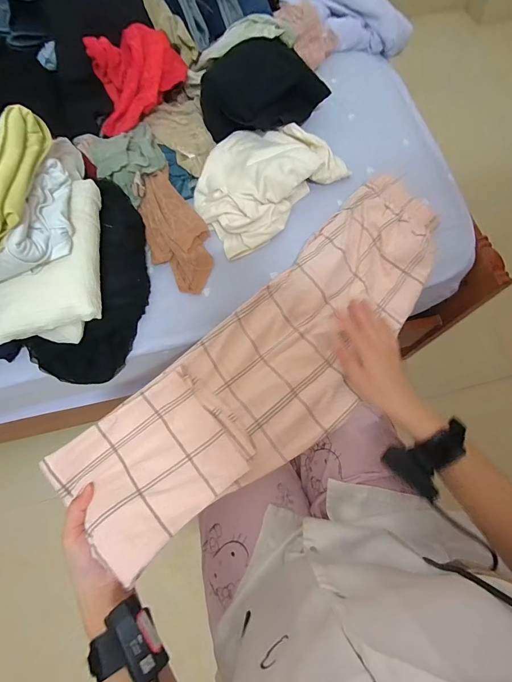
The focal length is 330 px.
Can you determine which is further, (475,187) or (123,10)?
(475,187)

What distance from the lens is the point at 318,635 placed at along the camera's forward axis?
0.239 meters

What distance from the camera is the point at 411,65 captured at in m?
1.634

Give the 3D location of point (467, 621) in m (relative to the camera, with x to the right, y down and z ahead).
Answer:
(0.136, 0.180, 0.214)

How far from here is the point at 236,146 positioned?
0.585m

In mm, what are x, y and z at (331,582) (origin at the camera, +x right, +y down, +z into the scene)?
(66, 213, 292)

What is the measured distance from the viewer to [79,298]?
1.386 ft

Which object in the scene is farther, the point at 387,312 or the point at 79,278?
the point at 387,312

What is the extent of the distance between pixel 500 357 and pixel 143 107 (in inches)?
46.99

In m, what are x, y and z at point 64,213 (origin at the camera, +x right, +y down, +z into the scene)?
(-0.242, -0.162, 0.421)

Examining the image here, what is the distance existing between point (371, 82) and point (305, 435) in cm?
71.4

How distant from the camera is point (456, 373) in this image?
113.0cm

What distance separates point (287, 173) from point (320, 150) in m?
0.098

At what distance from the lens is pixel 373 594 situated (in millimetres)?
262

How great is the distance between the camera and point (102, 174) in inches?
20.45

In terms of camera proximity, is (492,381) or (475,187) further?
(475,187)

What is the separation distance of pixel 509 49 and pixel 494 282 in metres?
1.607

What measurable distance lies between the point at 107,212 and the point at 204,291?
0.593ft

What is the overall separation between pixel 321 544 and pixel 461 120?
207.6 cm

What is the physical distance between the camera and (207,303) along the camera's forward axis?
21.24 inches

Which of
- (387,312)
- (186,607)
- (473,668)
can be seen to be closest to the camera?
(473,668)

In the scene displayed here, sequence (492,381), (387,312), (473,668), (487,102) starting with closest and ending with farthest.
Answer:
1. (473,668)
2. (387,312)
3. (492,381)
4. (487,102)

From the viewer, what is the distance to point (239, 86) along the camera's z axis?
540mm
